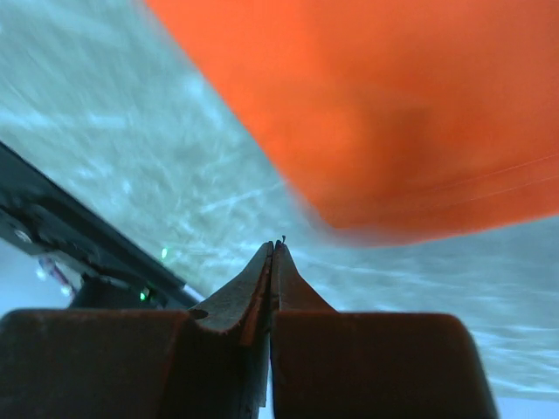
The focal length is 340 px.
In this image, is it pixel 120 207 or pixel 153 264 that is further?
pixel 153 264

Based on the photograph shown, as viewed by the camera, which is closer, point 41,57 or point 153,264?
point 41,57

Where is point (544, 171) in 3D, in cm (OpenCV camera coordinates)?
(9.2, -1.3, 12.1)

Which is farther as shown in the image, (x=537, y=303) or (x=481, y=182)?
(x=537, y=303)

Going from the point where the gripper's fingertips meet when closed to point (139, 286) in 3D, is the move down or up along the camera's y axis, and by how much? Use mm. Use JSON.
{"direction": "down", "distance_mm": 43}

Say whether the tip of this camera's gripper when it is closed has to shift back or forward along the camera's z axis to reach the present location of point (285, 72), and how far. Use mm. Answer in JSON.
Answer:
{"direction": "back", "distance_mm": 34}

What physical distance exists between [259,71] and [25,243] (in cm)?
26.5

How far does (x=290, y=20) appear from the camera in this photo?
10.1 centimetres

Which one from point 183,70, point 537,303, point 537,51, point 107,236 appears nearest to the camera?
point 537,51

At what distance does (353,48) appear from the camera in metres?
0.10

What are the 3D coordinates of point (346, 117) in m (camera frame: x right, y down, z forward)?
(0.021, -0.032, 0.123)

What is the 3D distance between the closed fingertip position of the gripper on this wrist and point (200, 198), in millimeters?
57

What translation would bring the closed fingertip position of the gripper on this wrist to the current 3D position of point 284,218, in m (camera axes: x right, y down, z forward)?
(0.004, -0.013, 0.029)

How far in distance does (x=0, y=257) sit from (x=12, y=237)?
0.299ft

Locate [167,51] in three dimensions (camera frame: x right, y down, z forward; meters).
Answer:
(-0.042, -0.055, 0.119)

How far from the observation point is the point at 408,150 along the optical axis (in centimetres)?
12.8

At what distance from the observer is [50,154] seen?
182mm

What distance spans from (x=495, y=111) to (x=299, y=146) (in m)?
0.07

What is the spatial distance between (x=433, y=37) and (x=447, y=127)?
0.106 feet

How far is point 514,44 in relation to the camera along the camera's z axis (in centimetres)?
9.3

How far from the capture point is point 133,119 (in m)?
0.15

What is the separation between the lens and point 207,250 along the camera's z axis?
0.22 m

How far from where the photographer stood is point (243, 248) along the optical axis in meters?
0.21

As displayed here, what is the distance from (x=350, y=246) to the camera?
0.18 meters

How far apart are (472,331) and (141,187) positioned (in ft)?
0.75

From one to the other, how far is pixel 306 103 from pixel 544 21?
70 mm

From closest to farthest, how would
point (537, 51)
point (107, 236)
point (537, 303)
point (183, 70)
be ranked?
point (537, 51), point (183, 70), point (537, 303), point (107, 236)
